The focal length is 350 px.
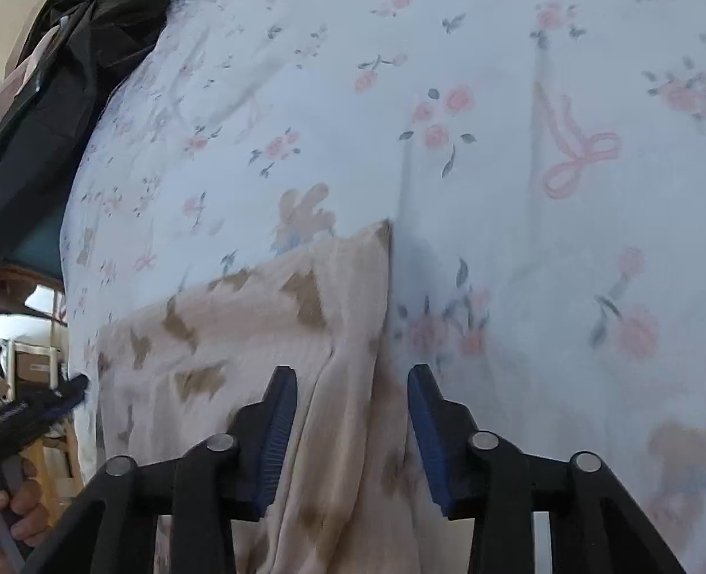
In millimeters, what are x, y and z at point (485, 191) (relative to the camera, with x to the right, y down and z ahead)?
(64, -46, 157)

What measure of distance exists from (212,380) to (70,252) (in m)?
0.454

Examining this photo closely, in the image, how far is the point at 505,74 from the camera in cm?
16.1

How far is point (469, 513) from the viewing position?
0.064 m

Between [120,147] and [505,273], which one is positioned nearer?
[505,273]

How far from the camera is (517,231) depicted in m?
0.145

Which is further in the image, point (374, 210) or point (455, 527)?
point (374, 210)

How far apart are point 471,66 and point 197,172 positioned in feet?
0.844

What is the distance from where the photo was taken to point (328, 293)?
0.559 ft

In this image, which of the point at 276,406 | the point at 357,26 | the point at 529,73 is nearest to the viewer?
the point at 276,406

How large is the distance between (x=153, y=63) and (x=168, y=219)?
50.7 centimetres

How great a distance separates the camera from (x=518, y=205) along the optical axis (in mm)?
147

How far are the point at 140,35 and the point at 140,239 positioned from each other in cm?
73.5

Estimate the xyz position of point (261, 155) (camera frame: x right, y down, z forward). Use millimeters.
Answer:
(-72, -103, 257)

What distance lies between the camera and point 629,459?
0.097 m

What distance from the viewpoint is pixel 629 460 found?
3.80 inches

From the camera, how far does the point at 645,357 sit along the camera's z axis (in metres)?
0.104

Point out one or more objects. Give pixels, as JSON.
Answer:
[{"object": "black bag", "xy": [61, 93]}]
